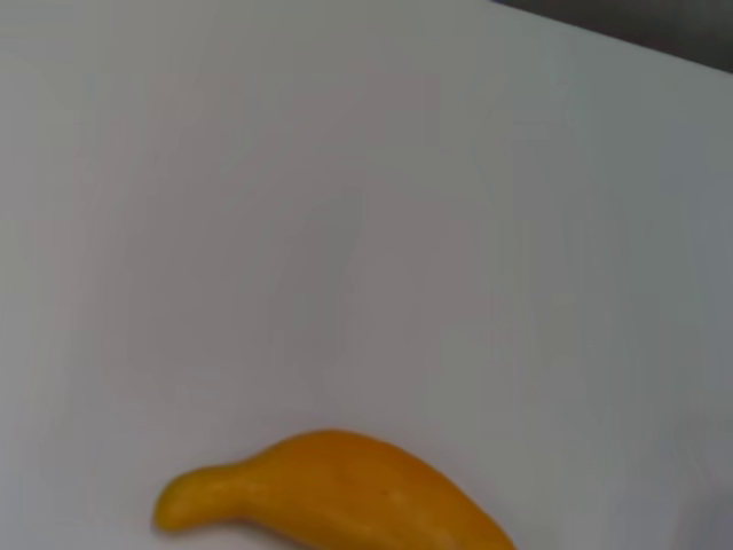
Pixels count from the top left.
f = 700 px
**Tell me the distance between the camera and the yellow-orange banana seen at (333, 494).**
20.2 cm

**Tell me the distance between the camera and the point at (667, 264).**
33.8 cm

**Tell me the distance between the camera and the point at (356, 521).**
20.0 cm

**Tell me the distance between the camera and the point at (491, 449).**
25.1 cm

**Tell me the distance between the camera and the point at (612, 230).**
34.1 cm

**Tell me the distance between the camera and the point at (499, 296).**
29.5 cm

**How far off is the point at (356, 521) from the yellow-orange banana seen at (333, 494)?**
1.0 cm

